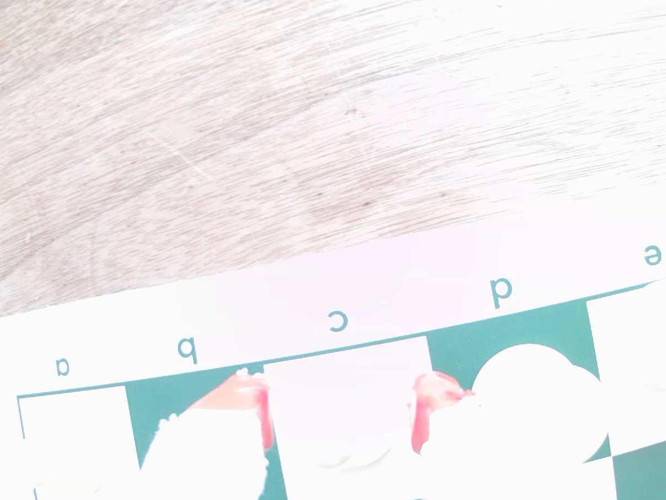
How much distance separates the camera from the surface at (449, 331) (inches)? Return JSON.
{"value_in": 5.9}
In three-dimensional space, how far apart are the surface at (278, 416) and the surface at (422, 126) (inches)? Return JSON.
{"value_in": 3.0}
Where along the depth axis is the surface at (115, 334), counting from the camera (inches)? Return JSON.
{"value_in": 6.5}
I'd like the distance from the camera to the surface at (278, 416). I need it in inches. Return JSON.
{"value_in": 6.0}
depth from camera for the surface at (422, 126)
I need it in inches. Return JSON.
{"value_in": 6.2}
What distance is the surface at (616, 48) from the camera at (inches)? Return JSON.
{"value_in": 6.0}
